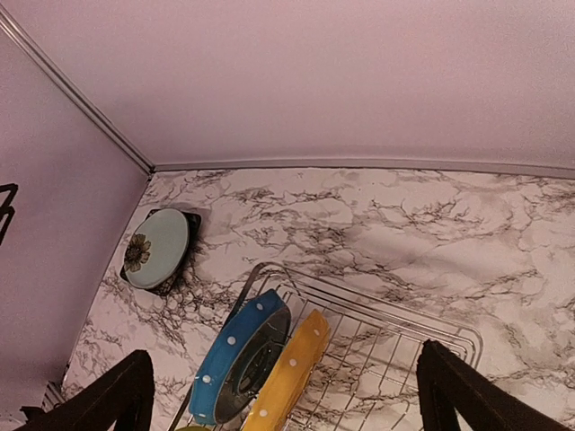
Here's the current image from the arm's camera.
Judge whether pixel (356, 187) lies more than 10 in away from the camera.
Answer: yes
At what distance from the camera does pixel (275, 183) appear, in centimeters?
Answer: Pixel (275, 183) sits about 64.3 cm away.
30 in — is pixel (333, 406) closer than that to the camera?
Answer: yes
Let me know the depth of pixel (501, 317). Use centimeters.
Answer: 34.1 cm from the camera.
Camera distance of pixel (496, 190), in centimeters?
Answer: Approximately 43.6 cm.
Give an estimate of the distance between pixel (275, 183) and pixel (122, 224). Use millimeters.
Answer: I'd say 533 mm.
